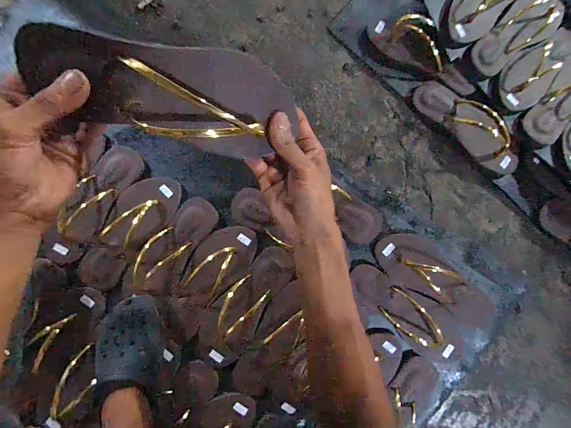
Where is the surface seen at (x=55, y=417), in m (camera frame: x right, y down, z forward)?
(-0.360, 0.319, 0.458)

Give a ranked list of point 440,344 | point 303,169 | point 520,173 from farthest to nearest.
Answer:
point 520,173 → point 440,344 → point 303,169

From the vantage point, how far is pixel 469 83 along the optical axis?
56.7 centimetres

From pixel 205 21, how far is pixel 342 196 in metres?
0.436

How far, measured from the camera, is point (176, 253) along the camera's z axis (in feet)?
1.754

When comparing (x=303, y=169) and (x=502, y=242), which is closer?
(x=303, y=169)

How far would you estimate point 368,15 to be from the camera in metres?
0.575

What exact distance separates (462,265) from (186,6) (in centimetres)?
72.2

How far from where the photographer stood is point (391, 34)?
1.859 feet

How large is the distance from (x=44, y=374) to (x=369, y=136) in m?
0.698

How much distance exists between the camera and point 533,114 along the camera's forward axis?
55.9cm

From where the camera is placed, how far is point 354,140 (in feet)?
1.867

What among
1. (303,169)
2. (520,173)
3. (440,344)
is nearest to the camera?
(303,169)

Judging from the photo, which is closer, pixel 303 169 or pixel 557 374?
pixel 303 169

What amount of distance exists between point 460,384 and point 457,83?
0.570m

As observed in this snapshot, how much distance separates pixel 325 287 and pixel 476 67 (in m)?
0.540

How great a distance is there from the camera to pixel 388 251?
0.537 m

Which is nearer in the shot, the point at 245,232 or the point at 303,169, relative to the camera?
the point at 303,169

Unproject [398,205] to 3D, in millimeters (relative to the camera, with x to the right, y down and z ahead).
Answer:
(216, -17, 558)

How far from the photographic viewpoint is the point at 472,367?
0.536m

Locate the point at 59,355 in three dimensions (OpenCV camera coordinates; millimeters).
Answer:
(-375, 236, 486)

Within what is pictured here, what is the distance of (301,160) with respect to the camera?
298mm

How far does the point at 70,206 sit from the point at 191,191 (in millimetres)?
202
